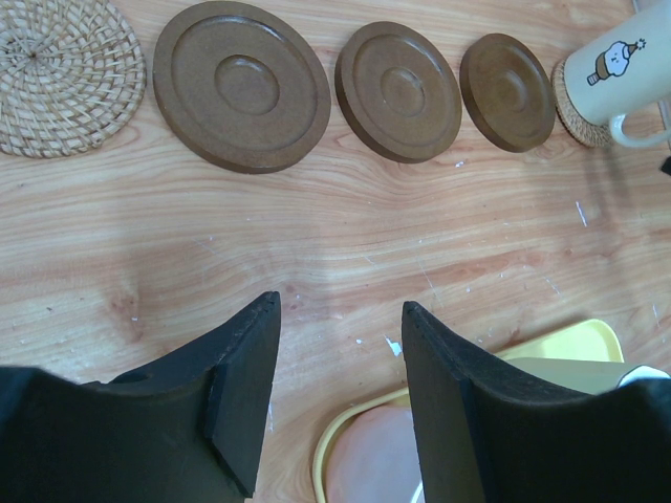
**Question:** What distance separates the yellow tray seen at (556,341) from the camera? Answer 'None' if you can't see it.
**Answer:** 13.7 inches

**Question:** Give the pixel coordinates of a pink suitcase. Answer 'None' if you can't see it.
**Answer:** None

